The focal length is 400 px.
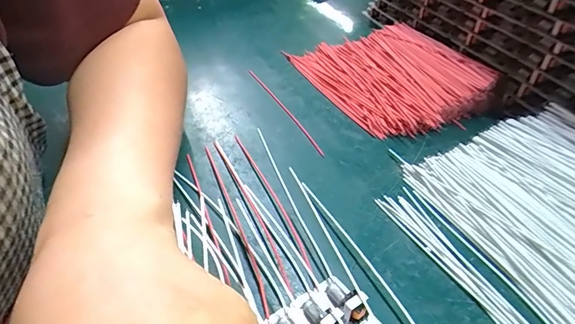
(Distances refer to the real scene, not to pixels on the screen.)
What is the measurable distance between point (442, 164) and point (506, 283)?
0.289ft

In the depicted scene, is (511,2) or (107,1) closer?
(107,1)

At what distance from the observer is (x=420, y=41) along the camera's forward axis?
1.283 ft

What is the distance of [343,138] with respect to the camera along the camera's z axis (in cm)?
30.6

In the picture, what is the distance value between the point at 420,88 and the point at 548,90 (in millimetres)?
95

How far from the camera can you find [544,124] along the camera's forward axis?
282mm

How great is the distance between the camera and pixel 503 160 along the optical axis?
0.875 ft

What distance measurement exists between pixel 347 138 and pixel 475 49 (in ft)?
0.557

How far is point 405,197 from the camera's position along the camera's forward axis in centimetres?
25.9

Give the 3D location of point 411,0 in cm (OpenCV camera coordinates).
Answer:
(13.4, -17.4, 43.5)

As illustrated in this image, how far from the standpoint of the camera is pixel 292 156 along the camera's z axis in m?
0.290

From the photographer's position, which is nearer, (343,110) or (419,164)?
(419,164)

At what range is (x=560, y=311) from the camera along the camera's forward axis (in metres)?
0.195

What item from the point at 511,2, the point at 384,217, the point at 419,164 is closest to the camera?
the point at 384,217

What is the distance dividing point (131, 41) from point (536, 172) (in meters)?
0.268

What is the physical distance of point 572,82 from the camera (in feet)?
0.982

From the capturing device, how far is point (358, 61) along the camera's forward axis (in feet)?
1.254

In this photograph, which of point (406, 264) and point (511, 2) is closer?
point (406, 264)

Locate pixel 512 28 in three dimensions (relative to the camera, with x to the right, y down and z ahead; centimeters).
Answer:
(18.5, -11.0, 33.1)

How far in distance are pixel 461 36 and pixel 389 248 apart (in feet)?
0.835

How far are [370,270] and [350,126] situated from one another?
0.138 m

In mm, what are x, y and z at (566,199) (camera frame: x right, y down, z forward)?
(165, 22, 239)

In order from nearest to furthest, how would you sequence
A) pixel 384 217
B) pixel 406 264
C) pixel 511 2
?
pixel 406 264, pixel 384 217, pixel 511 2
